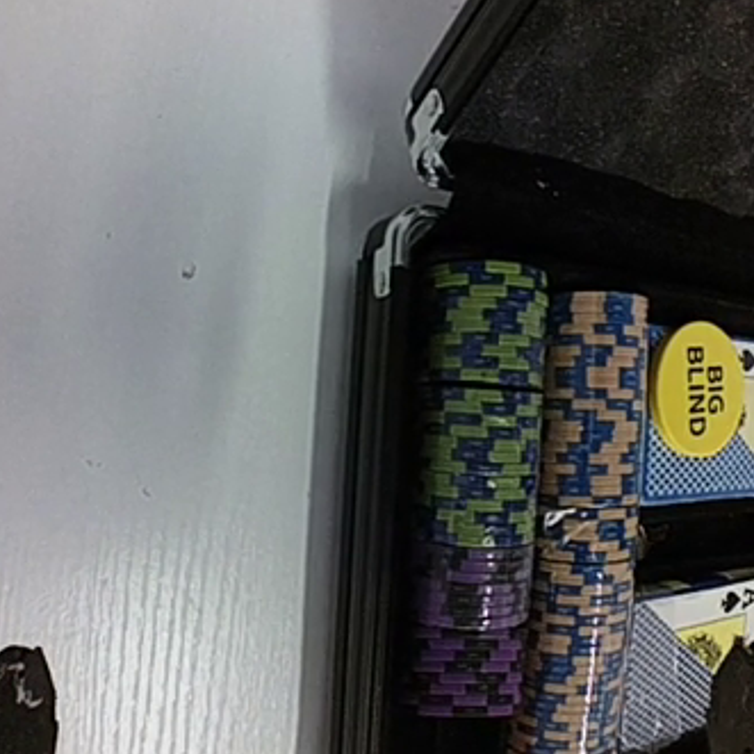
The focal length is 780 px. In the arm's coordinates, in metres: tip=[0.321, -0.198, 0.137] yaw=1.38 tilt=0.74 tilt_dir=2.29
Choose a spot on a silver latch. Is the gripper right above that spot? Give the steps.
Silver latch: pixel (424, 146)
Going straight down, the gripper lands at: (154, 536)
Error right in the image ≈ 0.059 m
Error up in the image ≈ 0.108 m
Image right, in the arm's axes = (cos(yaw), sin(yaw)) = (cos(1.38), sin(1.38)) = (0.190, 0.982)
Image up, in the arm's axes = (-sin(yaw), cos(yaw)) = (-0.982, 0.190)
Move = error right × image right + error up × image up = 0.059 × (0.190, 0.982) + 0.108 × (-0.982, 0.190) = (-0.095, 0.078) m
Target = tip + move = (0.321, -0.198) + (-0.095, 0.078) = (0.226, -0.120) m
Length of the move = √((-0.095)² + 0.078²) = 0.123 m
Lined up (within 0.02 m)? 0.123 ≥ 0.02, so no
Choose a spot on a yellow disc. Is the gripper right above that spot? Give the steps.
Yellow disc: pixel (698, 390)
Going straight down, the gripper lands at: (154, 536)
Error right in the image ≈ 0.183 m
Error up in the image ≈ 0.043 m
Image right, in the arm's axes = (cos(yaw), sin(yaw)) = (cos(1.38), sin(1.38)) = (0.190, 0.982)
Image up, in the arm's axes = (-sin(yaw), cos(yaw)) = (-0.982, 0.190)
Move = error right × image right + error up × image up = 0.183 × (0.190, 0.982) + 0.043 × (-0.982, 0.190) = (-0.007, 0.188) m
Target = tip + move = (0.321, -0.198) + (-0.007, 0.188) = (0.314, -0.010) m
Length of the move = √((-0.007)² + 0.188²) = 0.188 m
Lined up (within 0.02 m)? 0.188 ≥ 0.02, so no
